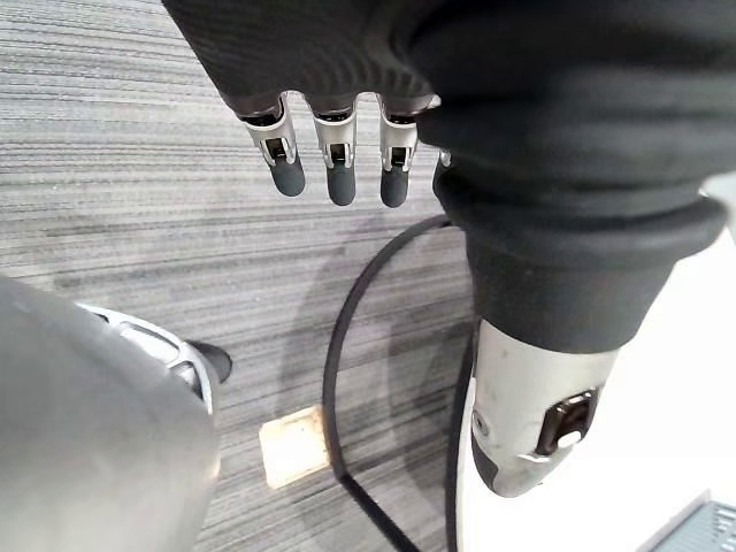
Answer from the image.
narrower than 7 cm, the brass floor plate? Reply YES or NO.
NO.
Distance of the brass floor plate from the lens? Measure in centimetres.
56.0
